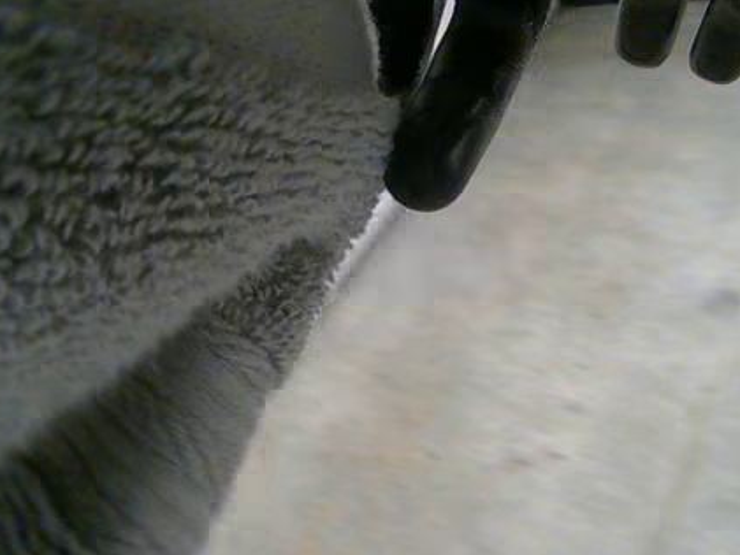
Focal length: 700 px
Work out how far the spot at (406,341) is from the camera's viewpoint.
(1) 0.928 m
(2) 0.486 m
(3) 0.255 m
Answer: 1
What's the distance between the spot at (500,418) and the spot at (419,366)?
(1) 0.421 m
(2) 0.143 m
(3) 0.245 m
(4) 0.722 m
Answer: 2
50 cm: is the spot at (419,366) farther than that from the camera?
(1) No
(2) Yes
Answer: 2
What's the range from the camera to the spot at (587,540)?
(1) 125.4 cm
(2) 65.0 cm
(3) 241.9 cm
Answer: 2
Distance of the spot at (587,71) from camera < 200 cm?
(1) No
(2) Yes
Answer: 2
